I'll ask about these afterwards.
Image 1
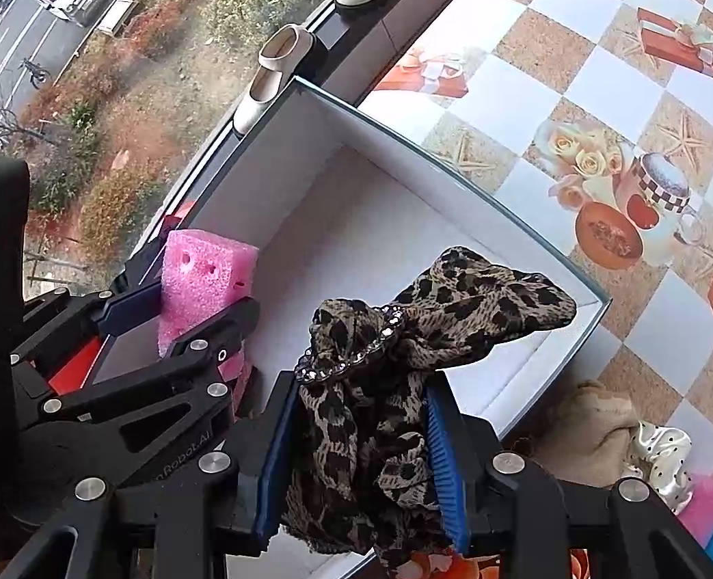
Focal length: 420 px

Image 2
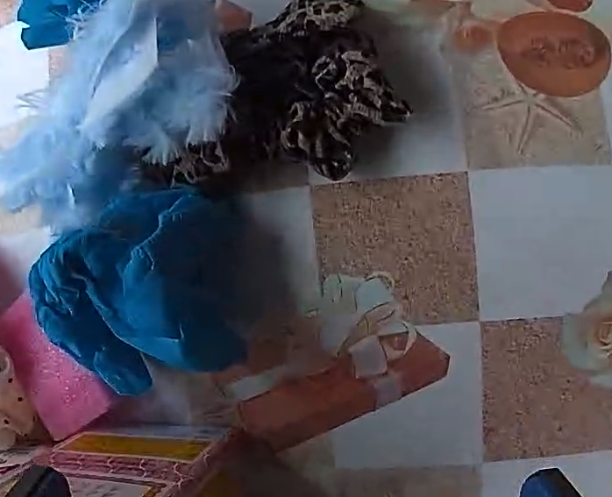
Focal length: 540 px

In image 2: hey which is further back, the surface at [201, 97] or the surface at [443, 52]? It's the surface at [443, 52].
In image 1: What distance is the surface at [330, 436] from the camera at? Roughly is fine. It's roughly 99 mm from the lens.
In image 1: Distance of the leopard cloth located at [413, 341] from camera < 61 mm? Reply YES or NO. NO
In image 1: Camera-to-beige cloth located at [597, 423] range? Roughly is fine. Maybe 196 mm.
